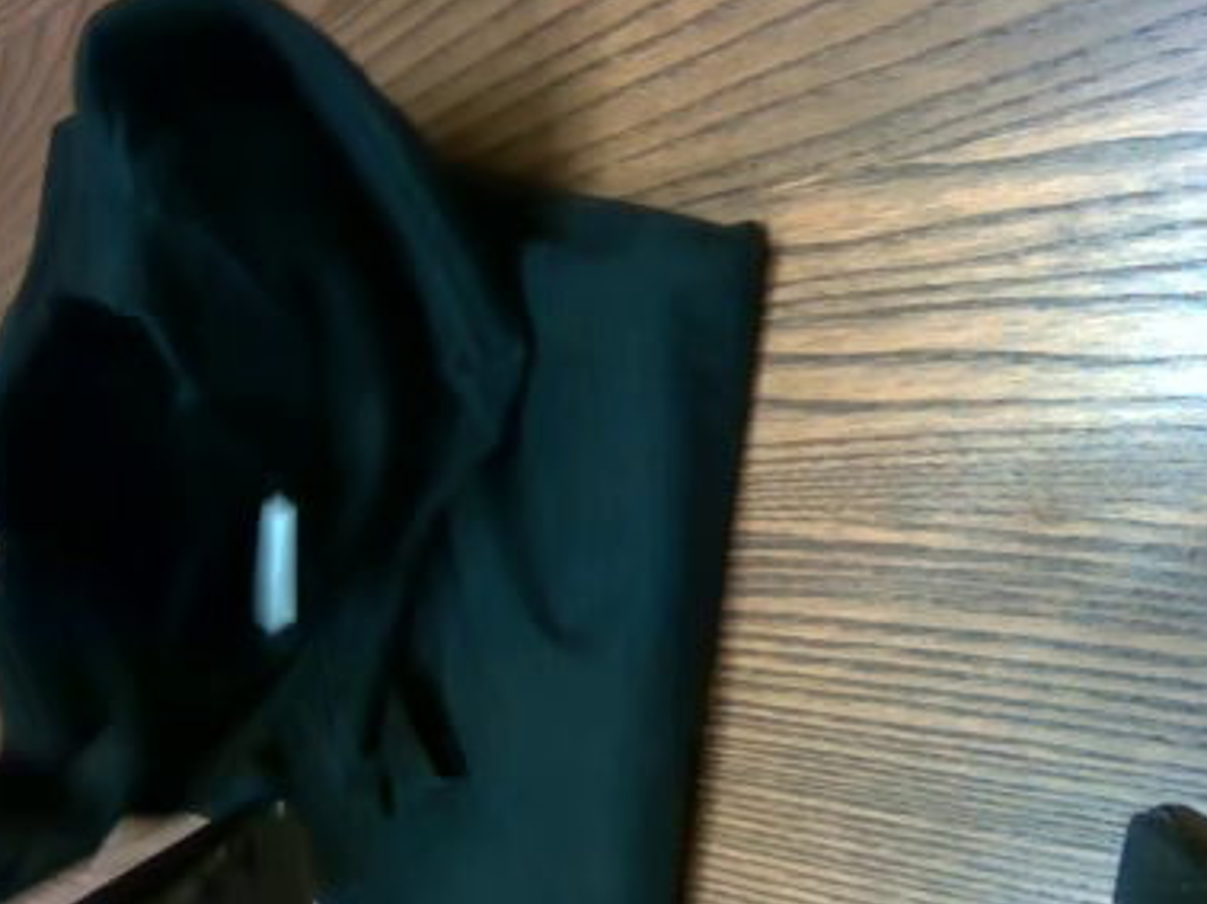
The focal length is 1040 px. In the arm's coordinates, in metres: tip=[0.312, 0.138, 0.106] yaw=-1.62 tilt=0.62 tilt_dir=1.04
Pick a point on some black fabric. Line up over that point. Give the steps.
Black fabric: pixel (269, 244)
Spot straight below the gripper: (1055, 586)
Offset right in the image ≈ -0.145 m
Offset up in the image ≈ 0.064 m
Image right, in the arm's axes = (cos(yaw), sin(yaw)) = (cos(-1.62), sin(-1.62)) = (-0.049, -0.999)
Image up, in the arm's axes = (-sin(yaw), cos(yaw)) = (0.999, -0.049)
Move = offset right × image right + offset up × image up = -0.145 × (-0.049, -0.999) + 0.064 × (0.999, -0.049) = (0.071, 0.142) m
New position = tip + move = (0.312, 0.138) + (0.071, 0.142) = (0.383, 0.280) m
Distance to move = √(0.071² + 0.142²) = 0.159 m
Already lined up (within 0.02 m)? 0.159 ≥ 0.02, so no
